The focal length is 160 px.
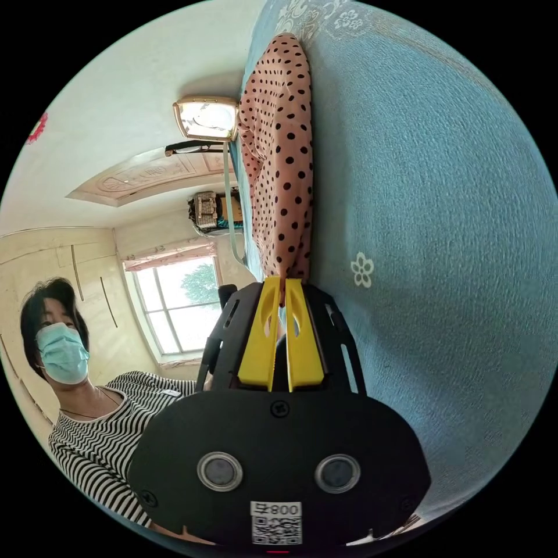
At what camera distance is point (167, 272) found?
3.67 meters

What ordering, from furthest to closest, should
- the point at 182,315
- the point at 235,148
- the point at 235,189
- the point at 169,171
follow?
the point at 182,315
the point at 235,189
the point at 169,171
the point at 235,148

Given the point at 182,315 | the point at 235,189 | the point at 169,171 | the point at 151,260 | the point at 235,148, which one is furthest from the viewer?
the point at 182,315

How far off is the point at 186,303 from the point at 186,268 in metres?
1.05

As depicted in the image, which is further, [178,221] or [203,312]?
[203,312]

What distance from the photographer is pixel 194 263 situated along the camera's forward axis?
3.76 m

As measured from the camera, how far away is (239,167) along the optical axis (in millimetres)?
1002

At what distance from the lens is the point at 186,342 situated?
14.762ft

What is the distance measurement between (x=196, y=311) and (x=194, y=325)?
506 mm

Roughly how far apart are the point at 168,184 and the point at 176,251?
1.81 m

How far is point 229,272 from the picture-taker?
12.682 feet

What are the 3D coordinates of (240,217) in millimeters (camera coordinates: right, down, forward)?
(-766, -1231, 2800)

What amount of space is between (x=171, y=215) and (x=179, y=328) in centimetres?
323.6

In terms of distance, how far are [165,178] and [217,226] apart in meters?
1.31

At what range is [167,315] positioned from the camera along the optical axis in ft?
13.32

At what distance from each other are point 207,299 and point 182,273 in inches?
38.82

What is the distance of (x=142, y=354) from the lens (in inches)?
135.64

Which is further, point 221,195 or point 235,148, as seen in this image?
point 221,195

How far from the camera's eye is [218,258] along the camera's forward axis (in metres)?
3.69

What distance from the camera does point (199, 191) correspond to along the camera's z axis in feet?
7.74

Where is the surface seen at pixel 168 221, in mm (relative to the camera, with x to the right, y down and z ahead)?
(-2650, -1463, 3088)

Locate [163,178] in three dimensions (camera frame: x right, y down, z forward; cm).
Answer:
(-171.9, -152.0, 167.8)
